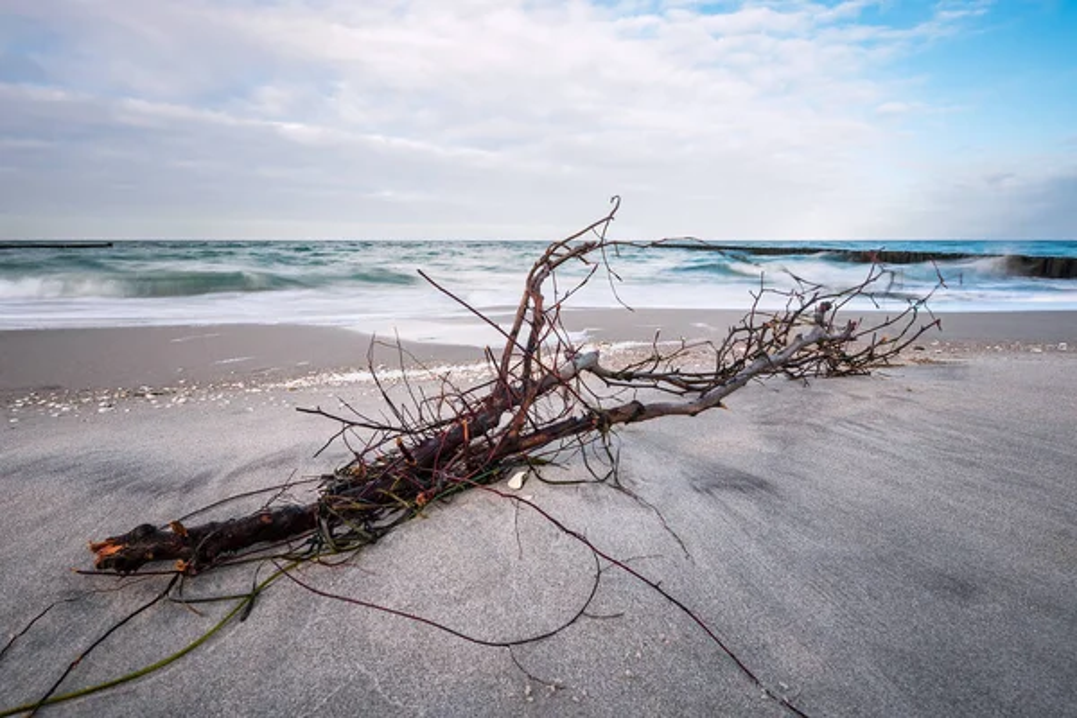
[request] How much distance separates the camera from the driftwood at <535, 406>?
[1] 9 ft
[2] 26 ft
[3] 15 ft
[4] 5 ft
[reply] 4
